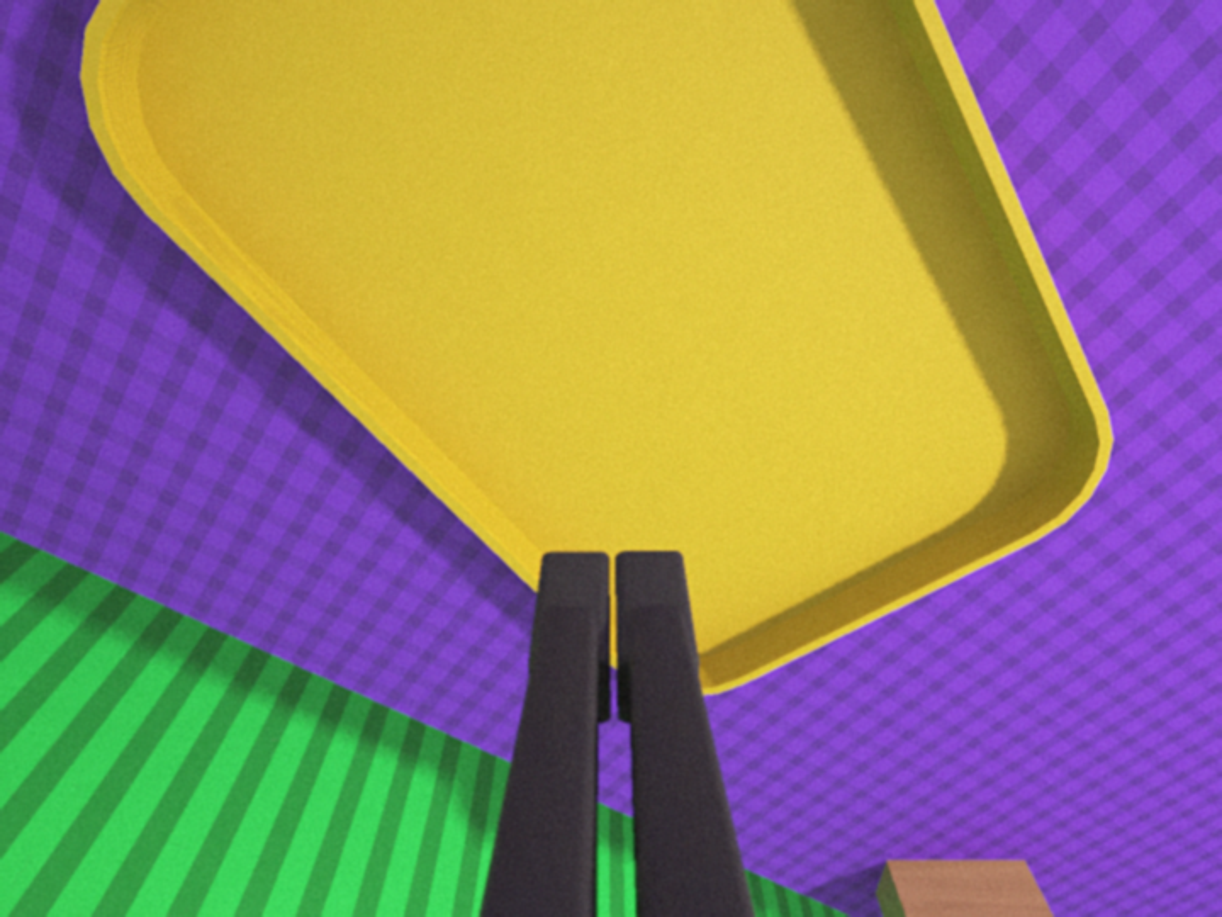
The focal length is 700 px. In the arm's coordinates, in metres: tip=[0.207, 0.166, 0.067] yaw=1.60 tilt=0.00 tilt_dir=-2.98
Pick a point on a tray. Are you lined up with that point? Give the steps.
Tray: at (635, 279)
Spot straight below the gripper: (609, 304)
Offset right in the picture ~ 0.008 m
Offset up in the picture ~ 0.008 m
Picture right, in the arm's axes = (cos(yaw), sin(yaw)) = (cos(1.60), sin(1.60)) = (-0.029, 1.000)
Picture up, in the arm's axes = (-sin(yaw), cos(yaw)) = (-1.000, -0.029)
Move = offset right * picture right + offset up * picture up = 0.008 * (-0.029, 1.000) + 0.008 * (-1.000, -0.029) = (-0.008, 0.008) m
New position = tip + move = (0.207, 0.166) + (-0.008, 0.008) = (0.199, 0.174) m
Length of the move = sqrt((-0.008)**2 + 0.008**2) = 0.011 m
Lined up (within 0.02 m)? 0.011 < 0.02, so yes
